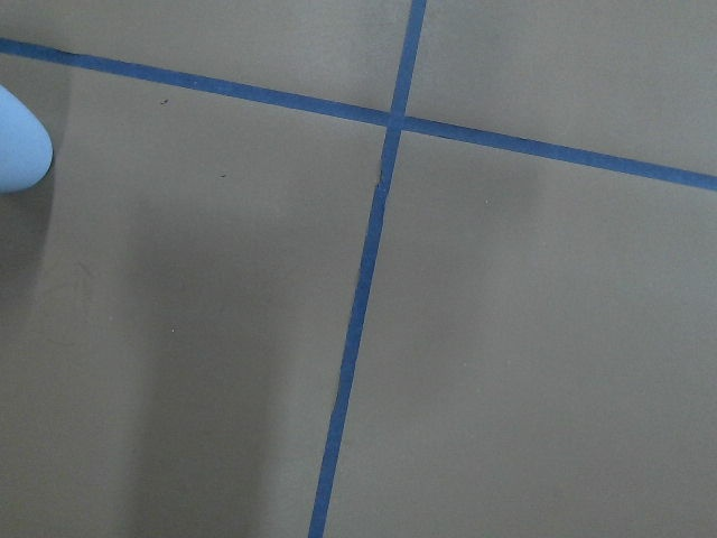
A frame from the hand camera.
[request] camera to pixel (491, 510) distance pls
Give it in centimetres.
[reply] 36.4 cm
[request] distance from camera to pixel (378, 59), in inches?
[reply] 14.3 in
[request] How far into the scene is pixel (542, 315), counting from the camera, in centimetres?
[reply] 36.6 cm
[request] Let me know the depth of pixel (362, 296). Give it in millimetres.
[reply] 363 mm
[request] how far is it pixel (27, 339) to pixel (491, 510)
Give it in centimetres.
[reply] 34.4 cm
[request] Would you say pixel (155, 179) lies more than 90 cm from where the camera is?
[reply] Nope
